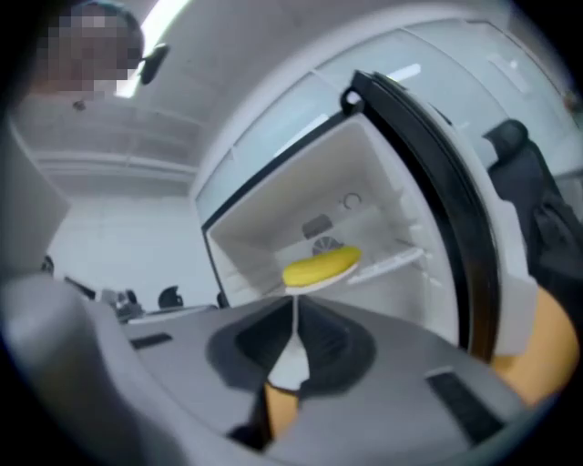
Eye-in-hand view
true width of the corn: 2 inches
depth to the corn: 9 inches
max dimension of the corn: 6 inches
